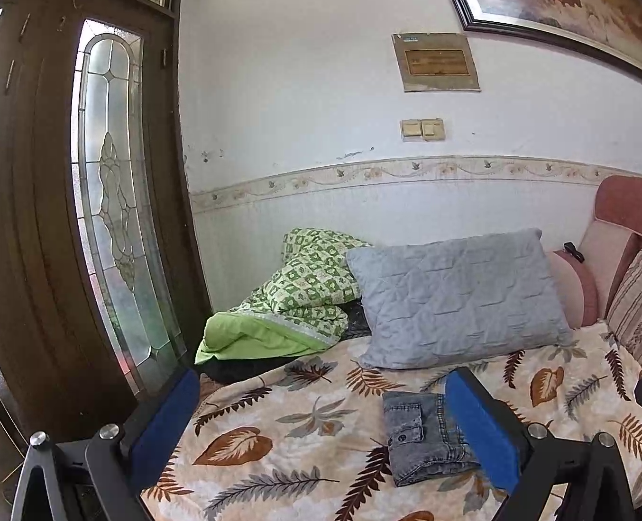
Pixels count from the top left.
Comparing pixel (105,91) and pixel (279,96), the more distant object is pixel (279,96).
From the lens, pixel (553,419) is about 0.405 m away.
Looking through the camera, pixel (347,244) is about 1.060 m away.
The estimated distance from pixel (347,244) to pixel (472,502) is 0.894 m.
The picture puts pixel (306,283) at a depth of 0.889 m.
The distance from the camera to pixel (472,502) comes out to 0.296 m.
